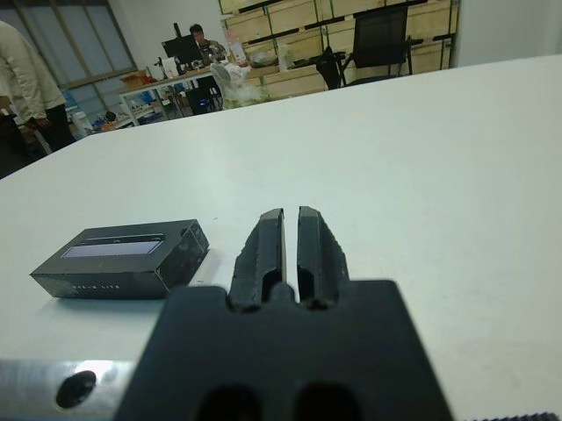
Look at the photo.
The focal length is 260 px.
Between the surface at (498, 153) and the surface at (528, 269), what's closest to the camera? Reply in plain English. The surface at (528, 269), it seems.
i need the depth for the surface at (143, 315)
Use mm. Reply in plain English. 162 mm.
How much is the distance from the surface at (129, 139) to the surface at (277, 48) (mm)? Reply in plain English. The distance is about 2823 mm.
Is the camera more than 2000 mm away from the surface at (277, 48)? Yes.
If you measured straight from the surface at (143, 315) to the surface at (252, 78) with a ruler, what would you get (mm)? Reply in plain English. Close to 3131 mm.
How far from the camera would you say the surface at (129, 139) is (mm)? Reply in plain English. That's 642 mm.
